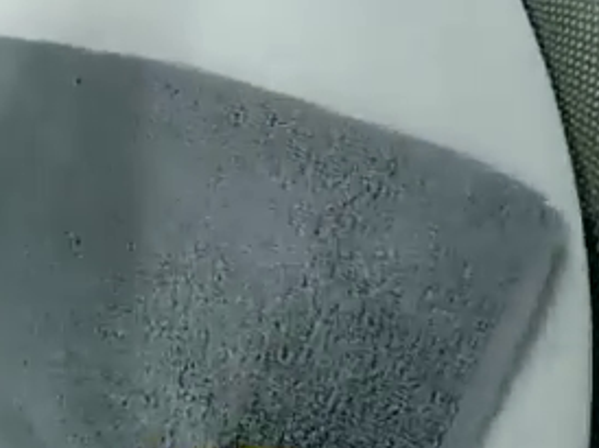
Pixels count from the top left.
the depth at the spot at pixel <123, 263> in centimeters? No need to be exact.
Its depth is about 14 cm.
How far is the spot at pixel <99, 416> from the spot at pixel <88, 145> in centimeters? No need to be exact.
~10 cm
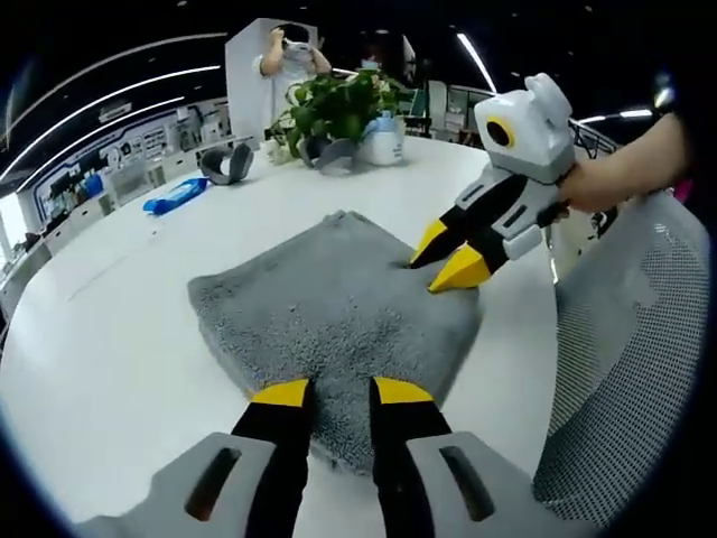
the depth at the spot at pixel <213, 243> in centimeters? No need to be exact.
Its depth is about 29 cm.
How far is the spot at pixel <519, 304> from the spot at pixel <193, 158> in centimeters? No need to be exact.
~293 cm
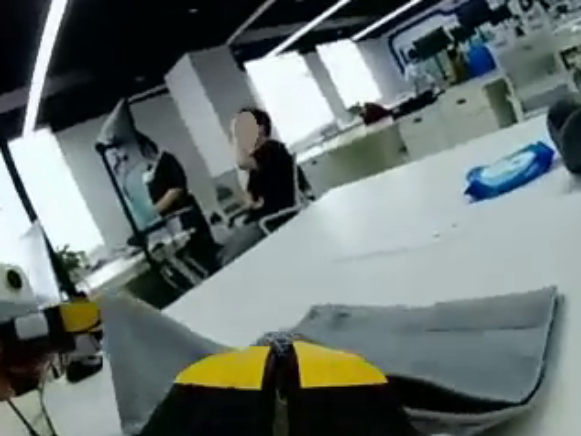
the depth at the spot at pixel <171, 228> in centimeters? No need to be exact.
Its depth is about 259 cm.
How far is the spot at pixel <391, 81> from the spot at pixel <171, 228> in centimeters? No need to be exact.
~456 cm
